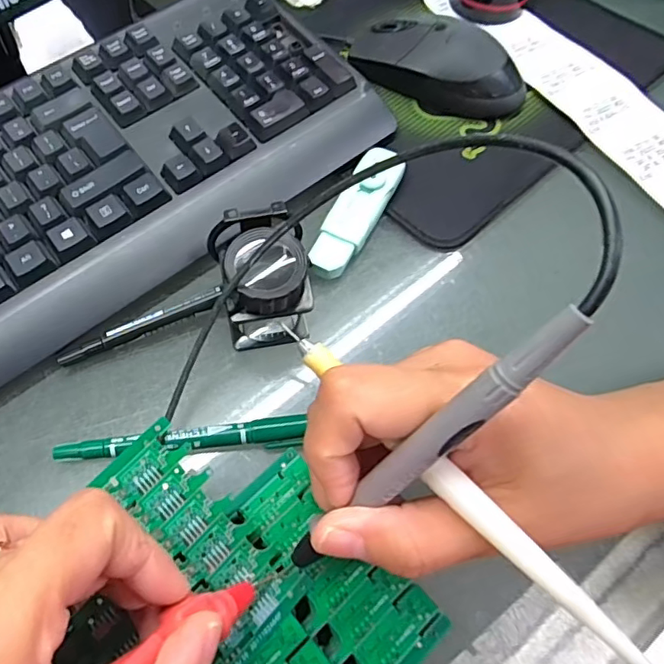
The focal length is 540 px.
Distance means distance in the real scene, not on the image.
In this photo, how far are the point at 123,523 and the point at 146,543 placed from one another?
0.012m

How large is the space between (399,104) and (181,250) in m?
0.186

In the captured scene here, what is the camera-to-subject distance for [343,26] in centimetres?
38.9

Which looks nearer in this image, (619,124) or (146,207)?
(146,207)

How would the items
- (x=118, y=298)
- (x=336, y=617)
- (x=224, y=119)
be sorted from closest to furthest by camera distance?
(x=336, y=617)
(x=118, y=298)
(x=224, y=119)

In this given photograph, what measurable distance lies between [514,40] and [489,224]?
0.165 meters

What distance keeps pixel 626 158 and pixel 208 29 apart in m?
0.268

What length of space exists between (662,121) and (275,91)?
0.792 ft

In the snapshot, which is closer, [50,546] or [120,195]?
[50,546]

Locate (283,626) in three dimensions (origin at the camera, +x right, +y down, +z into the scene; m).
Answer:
(-0.021, 0.111, 0.210)

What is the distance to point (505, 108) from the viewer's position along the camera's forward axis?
358 millimetres

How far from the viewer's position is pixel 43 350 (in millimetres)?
256

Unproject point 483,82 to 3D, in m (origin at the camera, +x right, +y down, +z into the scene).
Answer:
(0.088, -0.154, 0.350)

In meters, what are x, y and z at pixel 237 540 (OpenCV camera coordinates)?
(-0.038, 0.080, 0.212)

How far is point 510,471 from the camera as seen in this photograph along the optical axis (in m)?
0.176

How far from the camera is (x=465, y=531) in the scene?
177 millimetres

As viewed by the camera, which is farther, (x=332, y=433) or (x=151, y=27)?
(x=151, y=27)

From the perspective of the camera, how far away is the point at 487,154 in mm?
353

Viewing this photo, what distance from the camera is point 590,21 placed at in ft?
1.344

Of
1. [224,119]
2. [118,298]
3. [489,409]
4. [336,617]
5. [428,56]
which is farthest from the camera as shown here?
[428,56]

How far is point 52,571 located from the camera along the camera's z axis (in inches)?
5.07

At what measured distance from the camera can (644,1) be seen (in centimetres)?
44.1

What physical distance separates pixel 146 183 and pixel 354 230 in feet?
0.384
